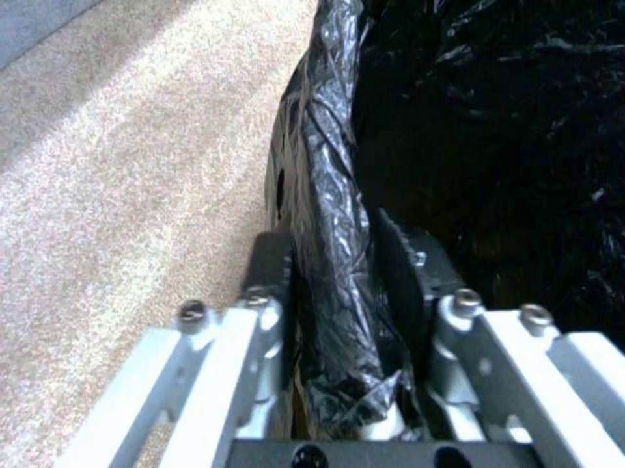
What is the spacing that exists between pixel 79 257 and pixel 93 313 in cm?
4.0

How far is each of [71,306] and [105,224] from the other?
0.191ft

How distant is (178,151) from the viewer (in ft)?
1.057

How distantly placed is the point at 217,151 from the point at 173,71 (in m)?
0.083

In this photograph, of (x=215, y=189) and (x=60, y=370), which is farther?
(x=215, y=189)

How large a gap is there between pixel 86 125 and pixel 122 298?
0.133 metres

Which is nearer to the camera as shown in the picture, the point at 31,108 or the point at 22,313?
the point at 22,313

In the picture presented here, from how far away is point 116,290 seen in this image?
276 millimetres

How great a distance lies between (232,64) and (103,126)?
0.469 feet

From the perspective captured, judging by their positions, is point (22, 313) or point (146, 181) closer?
point (22, 313)

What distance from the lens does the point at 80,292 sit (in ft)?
0.877

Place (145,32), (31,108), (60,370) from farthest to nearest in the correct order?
(145,32) > (31,108) > (60,370)

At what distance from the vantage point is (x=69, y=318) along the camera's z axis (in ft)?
0.855

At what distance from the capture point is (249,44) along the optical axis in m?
0.379

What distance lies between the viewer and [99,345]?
0.262m

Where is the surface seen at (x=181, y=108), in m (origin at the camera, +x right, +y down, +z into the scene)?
(-0.137, -0.099, 0.334)

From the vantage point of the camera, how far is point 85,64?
0.315 m

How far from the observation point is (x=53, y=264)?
0.266m

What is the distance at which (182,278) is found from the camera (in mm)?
294

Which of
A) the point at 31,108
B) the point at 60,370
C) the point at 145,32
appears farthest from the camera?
the point at 145,32

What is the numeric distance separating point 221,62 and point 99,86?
125mm

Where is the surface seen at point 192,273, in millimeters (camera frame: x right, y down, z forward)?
(-112, 28, 298)

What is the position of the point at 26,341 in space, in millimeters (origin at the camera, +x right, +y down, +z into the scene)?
(-226, 64, 249)
